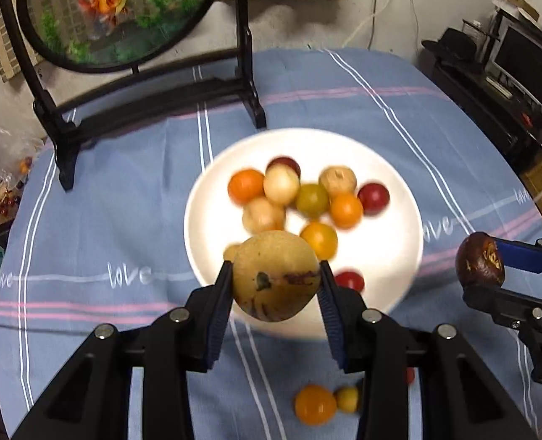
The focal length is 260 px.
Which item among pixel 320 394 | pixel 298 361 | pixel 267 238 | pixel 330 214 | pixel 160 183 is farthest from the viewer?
pixel 160 183

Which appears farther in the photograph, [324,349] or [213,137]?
[213,137]

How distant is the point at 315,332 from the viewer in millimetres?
201

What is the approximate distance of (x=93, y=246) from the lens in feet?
0.879

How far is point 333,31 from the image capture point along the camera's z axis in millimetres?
864

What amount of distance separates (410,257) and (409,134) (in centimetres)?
22.7

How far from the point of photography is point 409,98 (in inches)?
15.89

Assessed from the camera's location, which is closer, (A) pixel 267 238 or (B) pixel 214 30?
(A) pixel 267 238

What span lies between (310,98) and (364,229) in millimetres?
257

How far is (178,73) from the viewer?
0.469 meters

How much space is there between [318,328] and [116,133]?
0.435 m

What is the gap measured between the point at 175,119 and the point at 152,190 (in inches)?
6.10

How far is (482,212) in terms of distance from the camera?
282 mm

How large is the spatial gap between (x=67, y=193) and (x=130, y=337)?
37.7 centimetres

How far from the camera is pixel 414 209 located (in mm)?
260

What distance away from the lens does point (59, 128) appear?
29.9 cm

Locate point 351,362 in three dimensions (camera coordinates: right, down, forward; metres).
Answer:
(0.024, 0.043, 0.067)

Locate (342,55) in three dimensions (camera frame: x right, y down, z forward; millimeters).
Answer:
(166, -376, 488)

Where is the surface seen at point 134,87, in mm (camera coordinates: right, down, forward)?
(-299, -281, 448)

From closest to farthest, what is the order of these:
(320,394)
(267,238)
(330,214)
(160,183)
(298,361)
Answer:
(267,238) → (320,394) → (298,361) → (330,214) → (160,183)

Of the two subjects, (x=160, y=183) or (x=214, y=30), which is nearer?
(x=160, y=183)

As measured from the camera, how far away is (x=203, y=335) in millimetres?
73

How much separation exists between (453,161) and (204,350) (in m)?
0.426
